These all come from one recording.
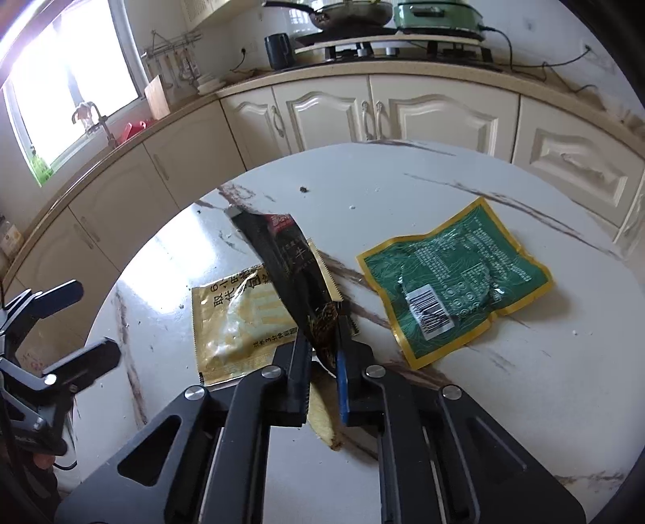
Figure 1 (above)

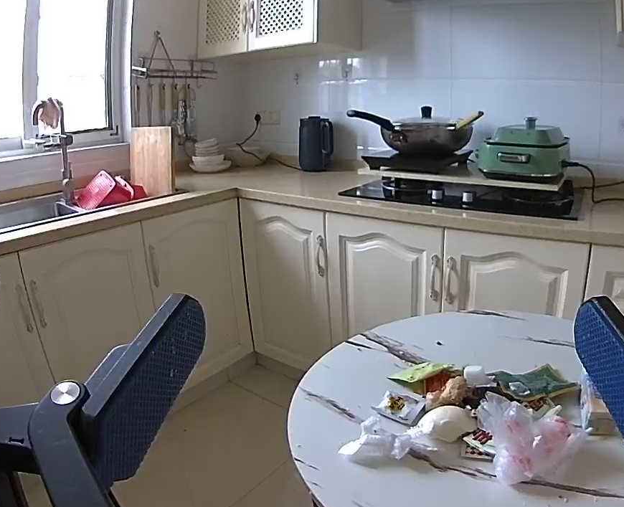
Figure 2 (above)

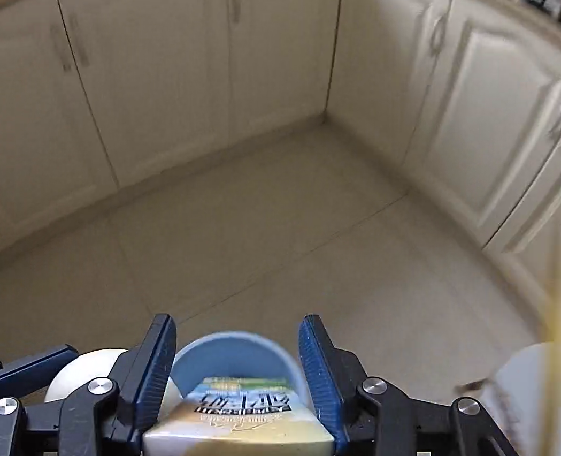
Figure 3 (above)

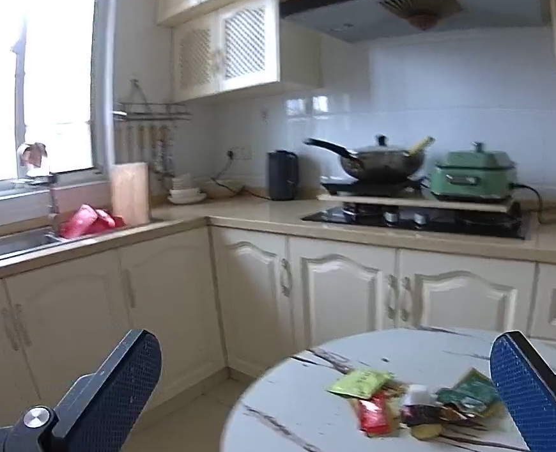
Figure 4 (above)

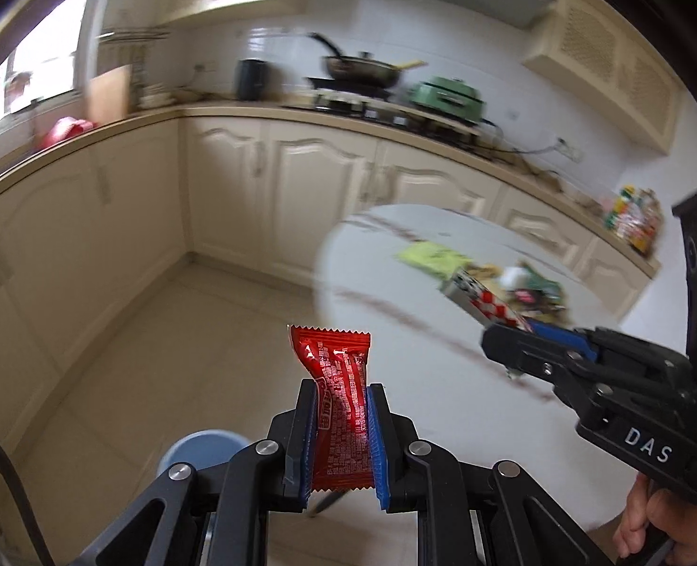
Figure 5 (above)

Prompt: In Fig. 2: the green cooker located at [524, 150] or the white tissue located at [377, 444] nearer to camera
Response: The white tissue.

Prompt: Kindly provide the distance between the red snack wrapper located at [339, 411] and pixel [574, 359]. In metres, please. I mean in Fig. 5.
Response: Roughly 0.120 m.

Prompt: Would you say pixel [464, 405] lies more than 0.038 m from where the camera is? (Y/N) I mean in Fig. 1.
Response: Y.

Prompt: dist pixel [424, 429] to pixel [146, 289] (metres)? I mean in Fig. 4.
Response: Roughly 1.159 m.

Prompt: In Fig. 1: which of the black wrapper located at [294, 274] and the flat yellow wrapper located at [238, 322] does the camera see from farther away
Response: The flat yellow wrapper.

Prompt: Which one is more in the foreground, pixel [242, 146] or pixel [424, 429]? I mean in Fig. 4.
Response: Pixel [424, 429].

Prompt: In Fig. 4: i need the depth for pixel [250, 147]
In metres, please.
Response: Roughly 2.127 m.

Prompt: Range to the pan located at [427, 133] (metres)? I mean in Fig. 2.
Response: Roughly 1.302 m.

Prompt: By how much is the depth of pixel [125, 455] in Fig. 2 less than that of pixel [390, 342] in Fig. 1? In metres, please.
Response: 0.045 m.

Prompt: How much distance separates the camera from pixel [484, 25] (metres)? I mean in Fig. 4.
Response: Roughly 1.261 m.

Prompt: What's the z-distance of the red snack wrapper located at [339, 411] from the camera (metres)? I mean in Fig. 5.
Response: Roughly 0.105 m.

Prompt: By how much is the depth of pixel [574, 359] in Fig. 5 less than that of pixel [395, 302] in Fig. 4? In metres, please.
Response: 1.009 m.

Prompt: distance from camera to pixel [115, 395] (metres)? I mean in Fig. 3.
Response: Roughly 0.074 m.

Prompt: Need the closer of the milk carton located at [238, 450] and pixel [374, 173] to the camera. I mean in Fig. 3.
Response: The milk carton located at [238, 450].

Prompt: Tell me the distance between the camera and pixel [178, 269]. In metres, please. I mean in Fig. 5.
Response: Roughly 1.290 m.

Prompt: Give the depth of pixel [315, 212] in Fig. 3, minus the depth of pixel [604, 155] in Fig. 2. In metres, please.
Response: -0.250 m.

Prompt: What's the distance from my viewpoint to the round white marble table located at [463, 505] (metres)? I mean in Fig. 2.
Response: Roughly 0.387 m.

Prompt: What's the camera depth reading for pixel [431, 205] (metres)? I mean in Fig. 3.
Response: Roughly 1.115 m.

